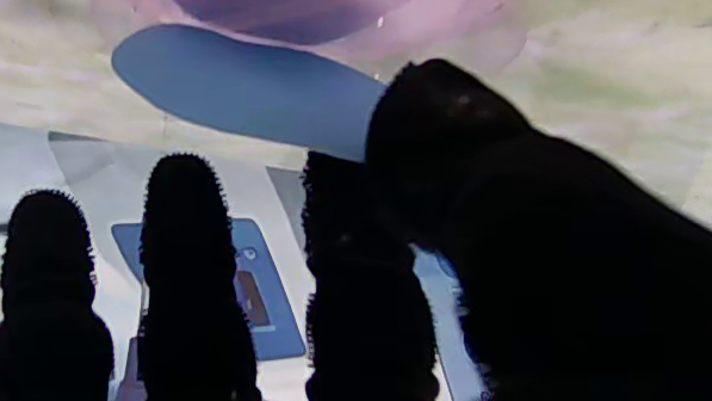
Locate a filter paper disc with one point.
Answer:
(247, 87)

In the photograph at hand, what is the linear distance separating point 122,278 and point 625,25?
0.335 metres

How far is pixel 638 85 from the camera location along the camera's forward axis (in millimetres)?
204

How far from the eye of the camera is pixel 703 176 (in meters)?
0.335

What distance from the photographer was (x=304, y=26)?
0.160 metres

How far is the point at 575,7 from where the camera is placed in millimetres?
150

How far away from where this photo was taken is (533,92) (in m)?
0.211

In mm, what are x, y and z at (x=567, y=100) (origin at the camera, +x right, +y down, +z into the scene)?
(63, -32, 220)

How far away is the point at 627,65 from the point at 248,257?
313mm

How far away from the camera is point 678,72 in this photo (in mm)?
191

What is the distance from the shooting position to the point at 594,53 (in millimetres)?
180

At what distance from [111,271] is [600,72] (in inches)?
12.38

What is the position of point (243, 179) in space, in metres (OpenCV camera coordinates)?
(-0.081, -0.015, 0.460)

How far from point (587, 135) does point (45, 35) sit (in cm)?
19.3

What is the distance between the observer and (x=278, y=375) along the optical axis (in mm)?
457
